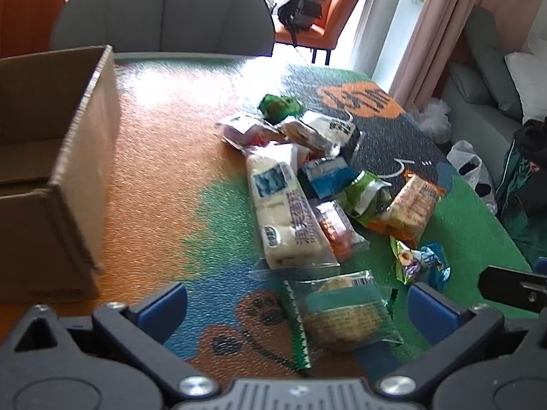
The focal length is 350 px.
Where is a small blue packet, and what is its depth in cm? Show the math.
Location: (328, 176)
Endpoints: (310, 184), (347, 164)
Size in pixels = sqrt((347 - 310)^2 + (184 - 164)^2) = 42 px
Actual size ≈ 4.0 cm
Distance = focal length * actual size / size in pixels = 350 * 4.0 / 42 = 33.3 cm
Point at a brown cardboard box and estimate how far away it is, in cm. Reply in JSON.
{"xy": [22, 138], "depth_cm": 26.2}
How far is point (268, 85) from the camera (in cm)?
47.3
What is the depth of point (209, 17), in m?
0.624
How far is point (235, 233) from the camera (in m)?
0.267
